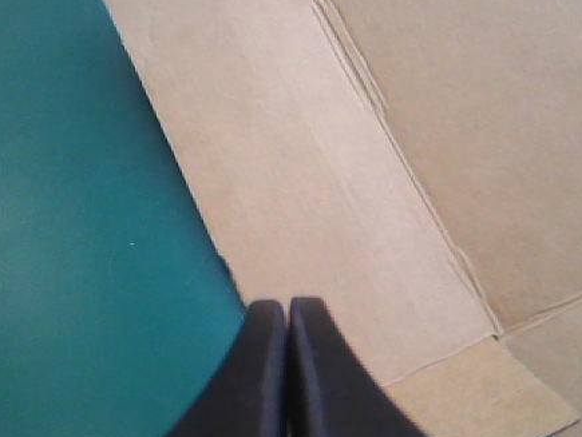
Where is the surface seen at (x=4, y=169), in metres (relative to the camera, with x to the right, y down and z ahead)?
(-0.162, -0.028, 0.375)

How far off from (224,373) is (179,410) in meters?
0.233

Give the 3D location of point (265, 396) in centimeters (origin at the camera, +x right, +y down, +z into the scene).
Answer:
(-0.3, 2.2, 8.5)

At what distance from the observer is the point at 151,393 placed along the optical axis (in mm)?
315

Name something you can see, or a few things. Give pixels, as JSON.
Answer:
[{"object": "box", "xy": [502, 87]}]

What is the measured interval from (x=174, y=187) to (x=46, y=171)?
76mm

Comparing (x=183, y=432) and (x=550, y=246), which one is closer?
(x=183, y=432)

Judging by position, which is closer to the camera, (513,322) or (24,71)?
(513,322)

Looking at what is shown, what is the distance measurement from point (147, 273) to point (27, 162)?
0.104 m

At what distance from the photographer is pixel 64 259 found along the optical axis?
0.347m

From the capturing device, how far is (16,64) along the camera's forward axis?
1.328 feet

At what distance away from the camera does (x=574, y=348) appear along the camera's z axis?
0.302 m

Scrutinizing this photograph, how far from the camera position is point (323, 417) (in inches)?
3.18

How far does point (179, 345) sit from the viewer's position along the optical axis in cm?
32.2

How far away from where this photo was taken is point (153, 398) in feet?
1.030

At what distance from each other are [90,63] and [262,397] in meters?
0.355

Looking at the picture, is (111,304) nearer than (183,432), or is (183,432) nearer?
(183,432)

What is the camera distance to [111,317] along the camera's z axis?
332 millimetres
